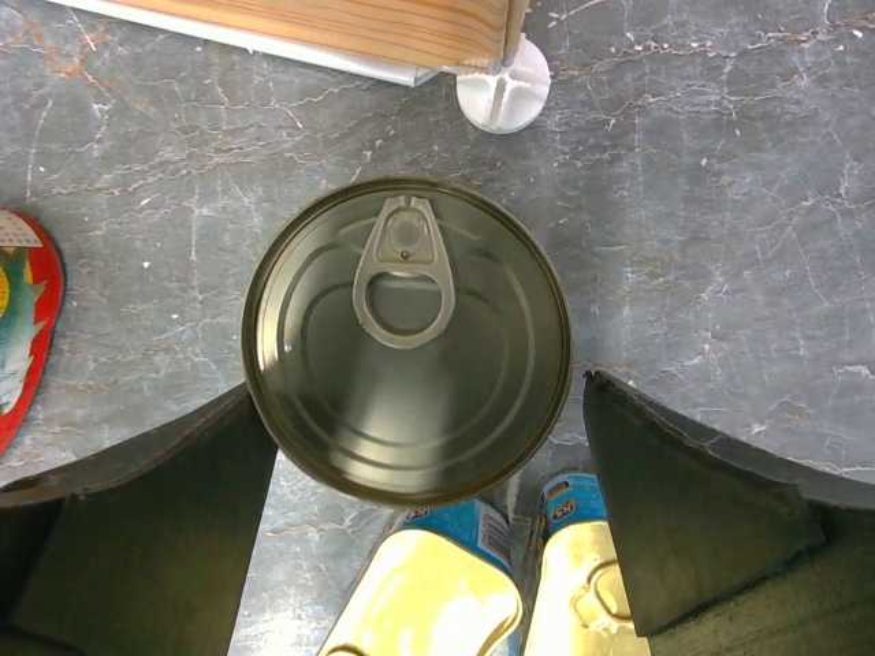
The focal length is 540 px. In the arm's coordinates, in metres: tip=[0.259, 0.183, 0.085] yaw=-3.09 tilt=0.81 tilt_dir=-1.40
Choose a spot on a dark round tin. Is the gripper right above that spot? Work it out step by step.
Dark round tin: pixel (405, 338)
Spot straight below the gripper: (430, 389)
Error right in the picture ≈ -0.001 m
Error up in the picture ≈ 0.018 m
Picture right, in the arm's axes = (cos(yaw), sin(yaw)) = (cos(-3.09), sin(-3.09)) = (-0.999, -0.052)
Picture up, in the arm's axes = (-sin(yaw), cos(yaw)) = (0.052, -0.999)
Move = error right × picture right + error up × picture up = -0.001 × (-0.999, -0.052) + 0.018 × (0.052, -0.999) = (0.002, -0.018) m
New position = tip + move = (0.259, 0.183) + (0.002, -0.018) = (0.261, 0.165) m
Distance to move = √(0.002² + (-0.018)²) = 0.018 m
Lined up (within 0.02 m)? 0.018 < 0.02, so yes
